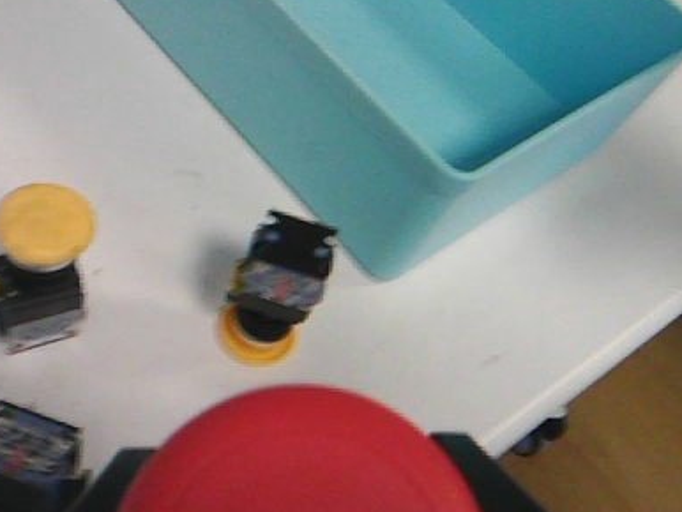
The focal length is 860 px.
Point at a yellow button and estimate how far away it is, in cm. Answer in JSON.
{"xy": [45, 223], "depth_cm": 33.0}
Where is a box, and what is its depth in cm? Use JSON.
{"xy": [407, 29], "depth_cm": 56.5}
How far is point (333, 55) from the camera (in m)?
0.40
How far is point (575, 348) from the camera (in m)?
0.47
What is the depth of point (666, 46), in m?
0.53
